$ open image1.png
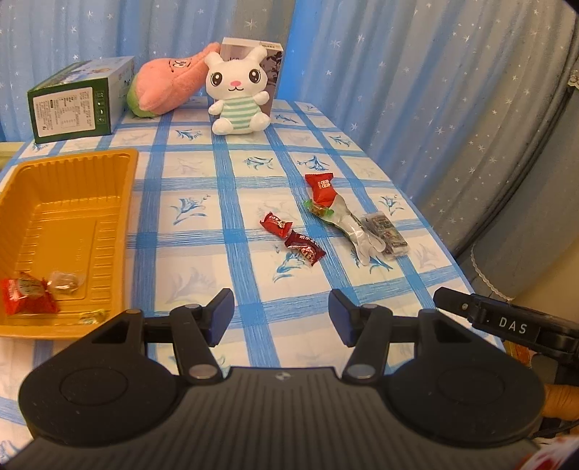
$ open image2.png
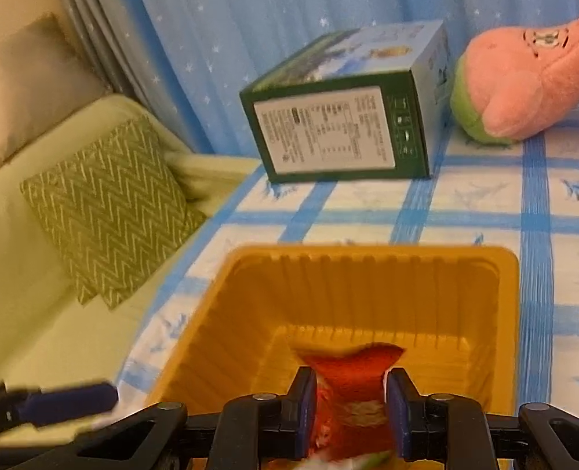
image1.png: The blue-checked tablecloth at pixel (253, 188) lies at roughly 42.5 cm from the camera.
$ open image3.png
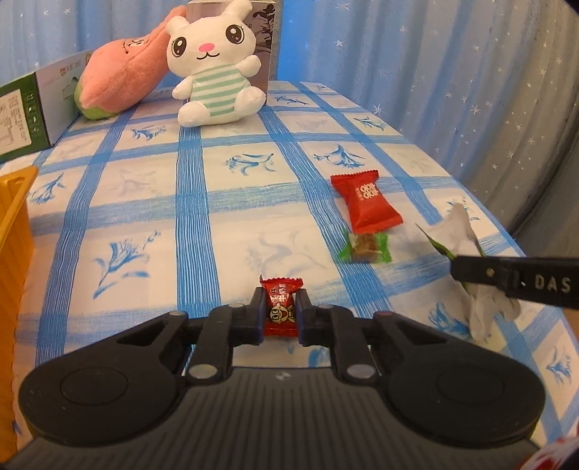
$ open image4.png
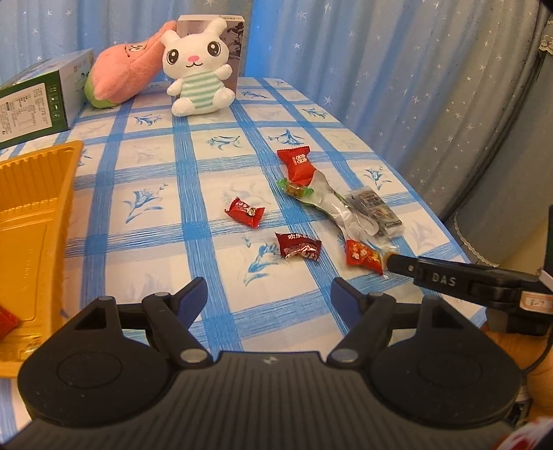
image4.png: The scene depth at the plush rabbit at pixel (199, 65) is 38.3 cm.
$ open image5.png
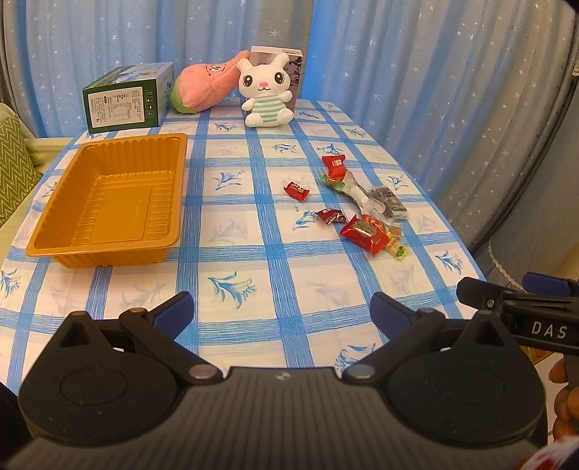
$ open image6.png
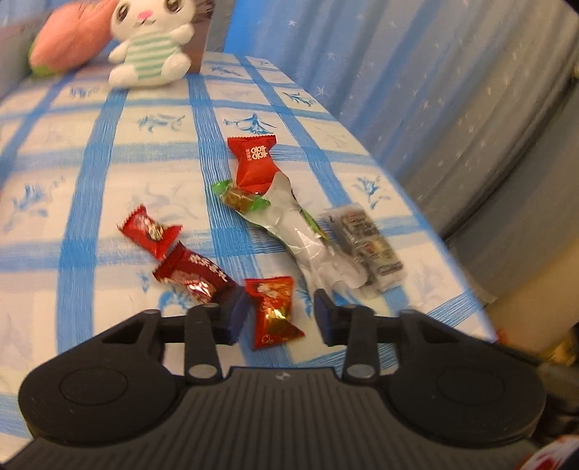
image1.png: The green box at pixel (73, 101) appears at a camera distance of 37.0 cm.
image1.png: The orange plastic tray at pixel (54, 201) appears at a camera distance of 30.5 cm.
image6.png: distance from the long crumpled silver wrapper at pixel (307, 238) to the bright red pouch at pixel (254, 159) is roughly 9.4 cm
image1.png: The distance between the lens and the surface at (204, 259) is 31.5 cm.
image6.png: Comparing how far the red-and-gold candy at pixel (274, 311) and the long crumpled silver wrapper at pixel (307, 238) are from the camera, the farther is the long crumpled silver wrapper.
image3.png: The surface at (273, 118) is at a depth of 38.2 cm.
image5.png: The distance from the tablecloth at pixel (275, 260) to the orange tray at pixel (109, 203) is 29.9 cm.
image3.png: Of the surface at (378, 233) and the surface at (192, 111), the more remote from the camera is the surface at (192, 111).
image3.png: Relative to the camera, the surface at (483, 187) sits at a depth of 87.2 cm.
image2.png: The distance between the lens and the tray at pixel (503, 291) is 23.3 cm.
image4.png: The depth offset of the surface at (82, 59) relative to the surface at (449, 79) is -33.4 cm.
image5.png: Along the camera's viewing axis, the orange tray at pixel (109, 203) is 39.0 cm out.
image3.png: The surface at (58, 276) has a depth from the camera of 15.9 cm.
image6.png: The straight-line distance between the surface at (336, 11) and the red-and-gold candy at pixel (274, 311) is 67.6 cm.
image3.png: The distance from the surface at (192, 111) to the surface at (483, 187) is 109.3 cm.
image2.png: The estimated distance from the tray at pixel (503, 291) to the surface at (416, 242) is 15.3 cm.
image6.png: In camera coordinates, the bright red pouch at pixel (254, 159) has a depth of 23.8 cm.
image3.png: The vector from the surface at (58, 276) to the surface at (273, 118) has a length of 34.4 cm.
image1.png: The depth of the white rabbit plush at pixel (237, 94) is 47.7 cm.
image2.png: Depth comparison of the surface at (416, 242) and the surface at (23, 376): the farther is the surface at (23, 376).
